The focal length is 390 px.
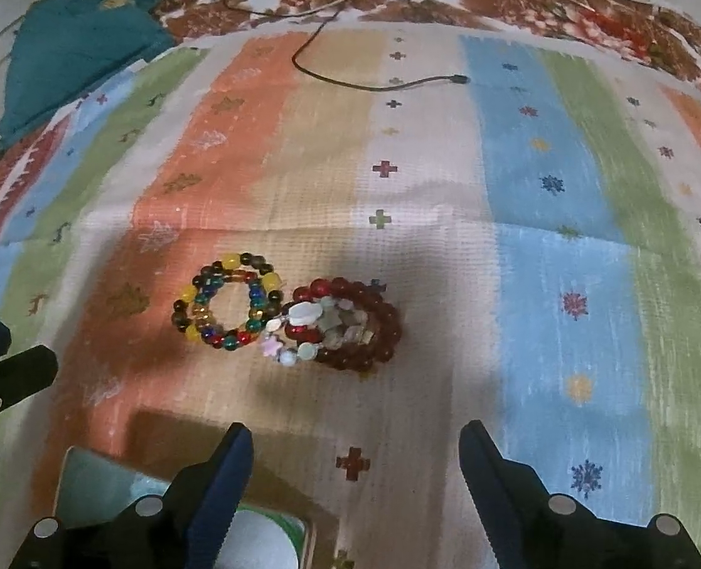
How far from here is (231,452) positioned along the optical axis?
3.73 inches

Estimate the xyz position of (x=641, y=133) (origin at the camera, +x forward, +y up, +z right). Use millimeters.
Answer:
(341, 197, 342)

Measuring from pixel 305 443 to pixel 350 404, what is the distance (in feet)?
0.114

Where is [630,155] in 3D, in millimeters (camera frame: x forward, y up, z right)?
(317, 150, 294)

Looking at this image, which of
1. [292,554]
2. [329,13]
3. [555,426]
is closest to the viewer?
[292,554]

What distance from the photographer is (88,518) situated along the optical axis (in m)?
0.149

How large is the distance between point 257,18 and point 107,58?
299mm

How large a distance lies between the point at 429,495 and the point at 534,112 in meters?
0.379

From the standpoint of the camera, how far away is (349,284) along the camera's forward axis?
262 mm

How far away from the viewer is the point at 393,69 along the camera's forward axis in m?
0.413

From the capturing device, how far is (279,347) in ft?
0.793

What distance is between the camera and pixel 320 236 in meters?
0.285

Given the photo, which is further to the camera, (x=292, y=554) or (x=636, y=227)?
(x=636, y=227)

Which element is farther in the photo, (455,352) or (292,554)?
(455,352)

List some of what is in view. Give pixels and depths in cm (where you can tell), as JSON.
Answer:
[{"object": "striped cloth", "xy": [551, 113], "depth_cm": 35.3}, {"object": "green bangle", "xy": [251, 560]}]

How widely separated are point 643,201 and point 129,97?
682mm

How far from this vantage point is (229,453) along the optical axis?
0.094 meters

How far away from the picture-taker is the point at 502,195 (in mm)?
288
